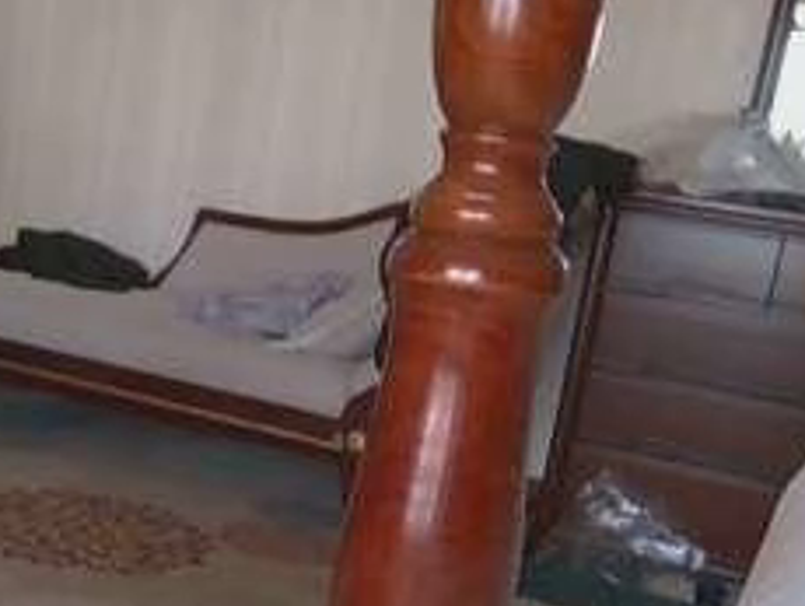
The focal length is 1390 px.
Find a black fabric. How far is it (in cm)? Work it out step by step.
Location: (64, 257)
Edges: (15, 245), (147, 276)
Apparent span = sqrt((147 - 15)^2 + (276 - 245)^2) = 136 px
True span: about 39.8 cm
Distance from the camera = focal length * true span / apparent span = 1390 * 39.8 / 136 = 406.8 cm
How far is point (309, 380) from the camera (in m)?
3.15
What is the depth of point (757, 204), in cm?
298.2
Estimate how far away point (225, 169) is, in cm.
394.9
